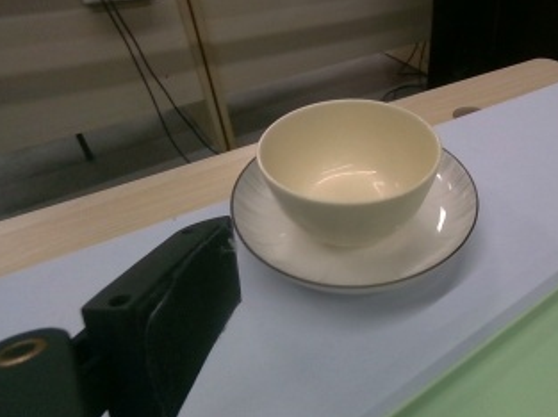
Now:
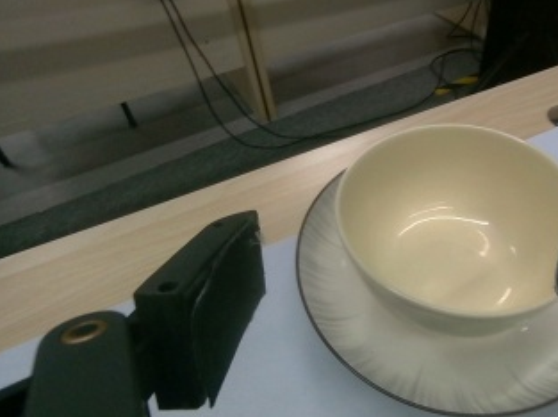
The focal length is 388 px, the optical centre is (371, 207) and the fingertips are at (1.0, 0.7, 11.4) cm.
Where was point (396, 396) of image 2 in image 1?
[310, 281]
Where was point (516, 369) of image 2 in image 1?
[399, 269]
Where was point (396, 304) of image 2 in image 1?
[307, 211]
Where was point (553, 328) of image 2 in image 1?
[429, 244]
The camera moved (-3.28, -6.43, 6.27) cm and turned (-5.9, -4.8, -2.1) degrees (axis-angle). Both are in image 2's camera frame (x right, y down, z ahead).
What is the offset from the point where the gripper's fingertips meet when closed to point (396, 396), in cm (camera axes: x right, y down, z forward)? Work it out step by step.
Match in image 1: (310, 281)
Lens distortion: small
Corrected for the turn = (310, 281) rotated by (5.9, 4.8, 2.1) degrees = (342, 238)
Parallax in y = 238 - 396 = -158 px
Pixels from centre = 238 - 207 = 31 px
Depth = (focal length · move down - pixels from centre · move ahead) / parallax = (388 · (-6.43) - 31 · 6.27) / (-158) = (-2494.84 - 194.37) / (-158) = -2689.21 / (-158) = 17.0 cm
Right of the camera = (x - centre x) · depth / focal length = (396 - 371) · 17.0 / 388 = 1.1 cm
Down from the camera = (y - centre y) · depth / focal length = (396 - 207) · 17.0 / 388 = 8.3 cm
Offset = (right, down, depth) - fingertips = (1.1, 8.3, 17.0) - (1.0, 0.7, 11.4) = (0.1, 7.6, 5.6) cm
If I closed now, would that point be between the fingertips? no
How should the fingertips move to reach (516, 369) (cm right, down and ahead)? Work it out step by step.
Match in image 1: (399, 269)
Lens distortion: small
Corrected for the turn = (399, 269) rotated by (5.9, 4.8, 2.1) degrees = (430, 230)
Parallax in y = 230 - 369 = -139 px
Pixels from centre = 230 - 207 = 23 px
Depth = (focal length · move down - pixels from centre · move ahead) / parallax = (388 · (-6.43) - 23 · 6.27) / (-139) = (-2494.84 - 144.21) / (-139) = -2639.05 / (-139) = 19.0 cm
Right of the camera = (x - centre x) · depth / focal length = (516 - 371) · 19.0 / 388 = 7.1 cm
Down from the camera = (y - centre y) · depth / focal length = (369 - 207) · 19.0 / 388 = 7.9 cm
Offset = (right, down, depth) - fingertips = (7.1, 7.9, 19.0) - (1.0, 0.7, 11.4) = (6.1, 7.2, 7.6) cm
If I closed now, would that point be between the fingertips? no
